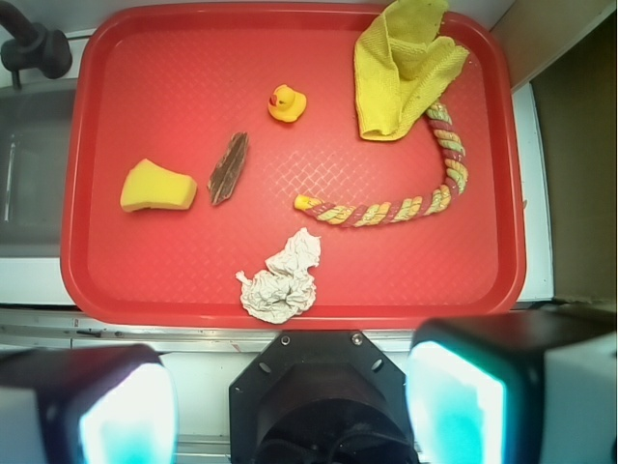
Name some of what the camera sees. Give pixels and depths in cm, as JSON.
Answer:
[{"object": "yellow cloth", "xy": [401, 68], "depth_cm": 28.4}, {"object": "yellow duck", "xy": [287, 102], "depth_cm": 27.1}, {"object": "red tray", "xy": [174, 58], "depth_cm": 29.1}]

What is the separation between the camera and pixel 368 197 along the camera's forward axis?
0.932ft

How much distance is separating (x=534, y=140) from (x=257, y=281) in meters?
0.310

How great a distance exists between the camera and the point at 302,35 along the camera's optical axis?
0.301 m

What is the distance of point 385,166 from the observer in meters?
0.287

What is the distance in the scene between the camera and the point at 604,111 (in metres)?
0.237

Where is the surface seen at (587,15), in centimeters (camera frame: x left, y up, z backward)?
(-21.8, 16.4, -19.6)

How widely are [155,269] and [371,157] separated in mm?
215

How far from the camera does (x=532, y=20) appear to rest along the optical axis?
25.4 centimetres

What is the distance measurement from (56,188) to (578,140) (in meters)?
0.490

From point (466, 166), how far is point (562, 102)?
4.57 inches

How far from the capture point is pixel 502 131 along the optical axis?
28.9 centimetres

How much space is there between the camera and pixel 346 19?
294mm

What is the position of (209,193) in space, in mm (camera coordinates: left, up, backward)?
(74, 38, -279)

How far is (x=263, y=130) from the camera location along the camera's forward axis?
28.6 centimetres

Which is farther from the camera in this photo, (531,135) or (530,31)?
(531,135)
